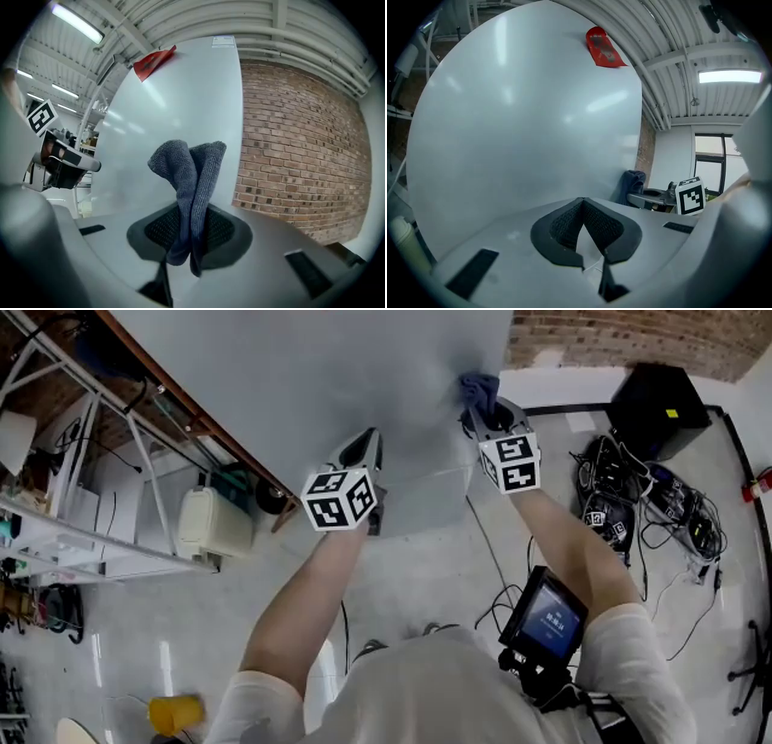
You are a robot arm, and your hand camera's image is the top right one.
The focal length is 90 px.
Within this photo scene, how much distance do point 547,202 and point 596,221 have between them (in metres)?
0.079

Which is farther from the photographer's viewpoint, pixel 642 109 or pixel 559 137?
pixel 642 109

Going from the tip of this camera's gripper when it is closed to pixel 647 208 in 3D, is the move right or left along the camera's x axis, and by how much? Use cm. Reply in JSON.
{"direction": "right", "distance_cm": 14.3}

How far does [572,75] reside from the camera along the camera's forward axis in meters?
0.126

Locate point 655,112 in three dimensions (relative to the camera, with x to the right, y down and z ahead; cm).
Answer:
(161.9, -90.4, 156.4)

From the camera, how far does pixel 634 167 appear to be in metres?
0.282

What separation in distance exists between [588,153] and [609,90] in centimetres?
15.4

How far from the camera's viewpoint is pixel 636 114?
272 millimetres

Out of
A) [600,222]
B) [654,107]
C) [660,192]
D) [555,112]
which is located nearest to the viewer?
[600,222]

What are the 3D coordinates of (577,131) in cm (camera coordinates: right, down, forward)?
(-0.6, -3.6, 14.1)

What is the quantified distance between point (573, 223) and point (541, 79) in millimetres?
188

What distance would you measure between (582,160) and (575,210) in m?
0.081

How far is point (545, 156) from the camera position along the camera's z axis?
0.117 metres

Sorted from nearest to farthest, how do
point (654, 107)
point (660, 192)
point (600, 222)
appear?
point (600, 222) < point (660, 192) < point (654, 107)

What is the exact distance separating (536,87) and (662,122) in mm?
2753

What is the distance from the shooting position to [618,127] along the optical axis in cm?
20.5

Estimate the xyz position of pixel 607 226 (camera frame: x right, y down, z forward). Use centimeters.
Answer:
(2.3, 6.4, 6.6)

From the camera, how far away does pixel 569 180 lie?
0.141m

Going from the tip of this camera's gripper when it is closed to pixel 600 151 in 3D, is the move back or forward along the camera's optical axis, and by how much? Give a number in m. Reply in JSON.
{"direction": "forward", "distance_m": 0.065}

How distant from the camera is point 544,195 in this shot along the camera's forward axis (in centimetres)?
11.9

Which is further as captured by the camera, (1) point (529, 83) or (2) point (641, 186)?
(2) point (641, 186)

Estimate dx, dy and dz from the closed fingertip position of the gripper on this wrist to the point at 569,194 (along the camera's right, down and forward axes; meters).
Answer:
(-0.028, 0.013, 0.032)

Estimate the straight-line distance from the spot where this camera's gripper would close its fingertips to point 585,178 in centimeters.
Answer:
5.0

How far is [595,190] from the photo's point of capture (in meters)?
0.177

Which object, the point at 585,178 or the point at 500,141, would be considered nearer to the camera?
the point at 500,141

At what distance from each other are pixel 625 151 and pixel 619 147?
33 mm
